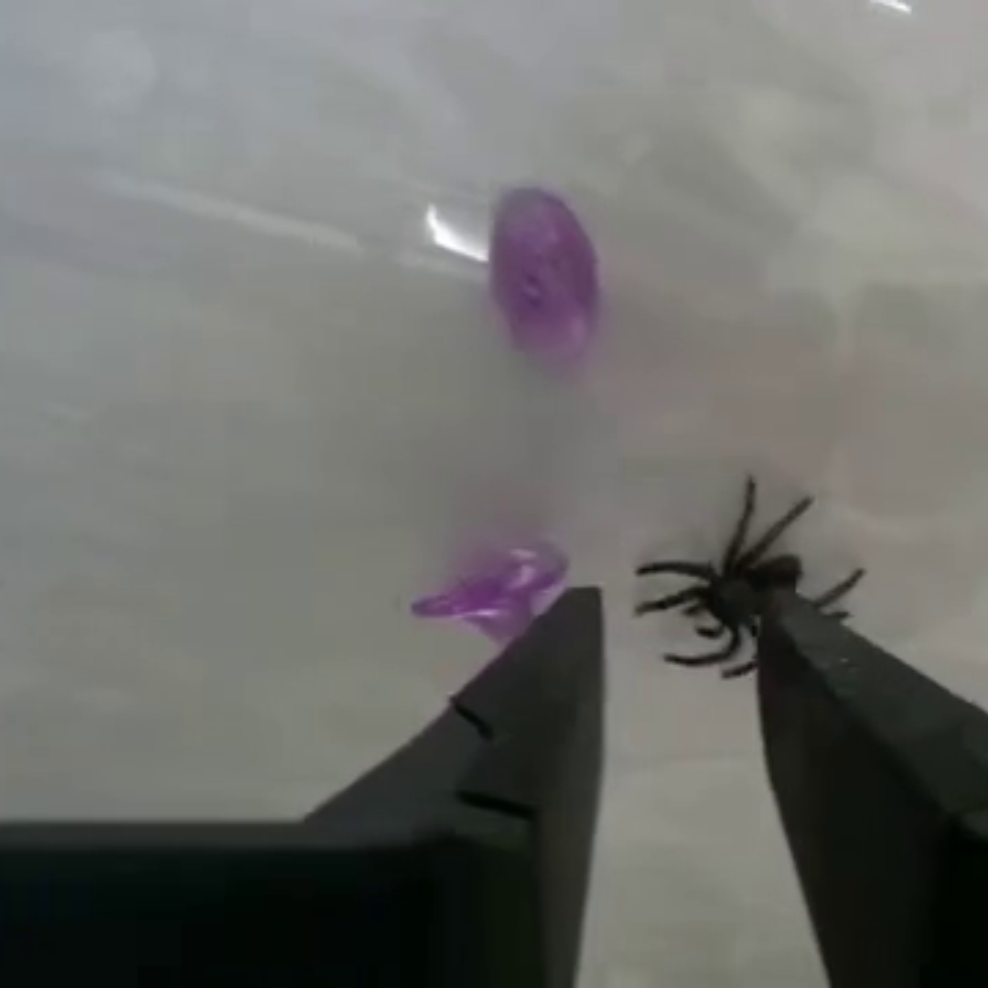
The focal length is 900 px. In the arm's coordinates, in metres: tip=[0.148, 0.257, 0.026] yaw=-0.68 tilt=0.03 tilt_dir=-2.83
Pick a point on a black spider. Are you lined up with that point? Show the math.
Black spider: pixel (734, 588)
Going straight down, the gripper lands at: (685, 512)
Error right in the picture ≈ 0.008 m
Error up in the picture ≈ -0.013 m
Picture right, in the arm's axes = (cos(yaw), sin(yaw)) = (cos(-0.68), sin(-0.68)) = (0.778, -0.629)
Picture up, in the arm's axes = (-sin(yaw), cos(yaw)) = (0.629, 0.778)
Move = error right * picture right + error up * picture up = 0.008 * (0.778, -0.629) + (-0.013) * (0.629, 0.778) = (-0.002, -0.015) m
Goal = tip + move = (0.148, 0.257) + (-0.002, -0.015) = (0.146, 0.242) m
Distance to move = sqrt((-0.002)^2 + (-0.015)^2) = 0.015 m
Lined up (within 0.02 m)? 0.015 < 0.02, so yes
